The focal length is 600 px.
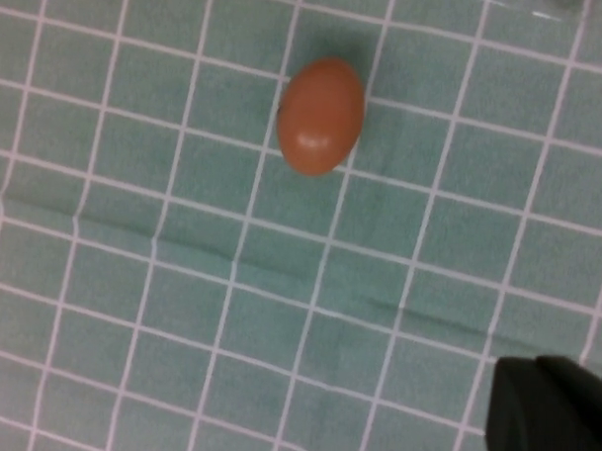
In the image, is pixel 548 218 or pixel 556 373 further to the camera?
pixel 548 218

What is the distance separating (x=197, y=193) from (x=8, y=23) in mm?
146

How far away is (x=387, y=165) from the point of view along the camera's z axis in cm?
32.8

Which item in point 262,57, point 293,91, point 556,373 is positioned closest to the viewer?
point 556,373

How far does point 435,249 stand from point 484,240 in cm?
2.6

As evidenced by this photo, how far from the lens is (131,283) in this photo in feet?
1.15

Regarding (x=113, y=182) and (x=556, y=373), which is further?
(x=113, y=182)

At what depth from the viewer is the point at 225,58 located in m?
0.34

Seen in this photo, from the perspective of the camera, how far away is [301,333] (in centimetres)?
34.1

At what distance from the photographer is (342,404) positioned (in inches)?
13.43

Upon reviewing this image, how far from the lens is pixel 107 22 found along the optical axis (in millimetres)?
342

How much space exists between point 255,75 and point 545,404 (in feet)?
0.89

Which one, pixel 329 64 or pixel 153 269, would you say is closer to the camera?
pixel 329 64

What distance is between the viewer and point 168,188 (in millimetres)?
345

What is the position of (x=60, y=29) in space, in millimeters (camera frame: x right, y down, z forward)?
(-136, -111, 346)

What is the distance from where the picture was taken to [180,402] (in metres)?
0.35

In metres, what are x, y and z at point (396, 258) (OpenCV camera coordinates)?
(0.053, 0.018, 0.331)

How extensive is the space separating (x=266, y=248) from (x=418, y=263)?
85 millimetres

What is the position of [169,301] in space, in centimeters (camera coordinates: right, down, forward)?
(-7.7, 4.4, 35.0)

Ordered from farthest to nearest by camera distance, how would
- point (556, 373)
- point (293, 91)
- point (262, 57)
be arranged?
point (262, 57) → point (293, 91) → point (556, 373)

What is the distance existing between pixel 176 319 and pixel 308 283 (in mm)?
82

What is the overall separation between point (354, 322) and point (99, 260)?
0.15 m

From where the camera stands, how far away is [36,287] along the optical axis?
360mm
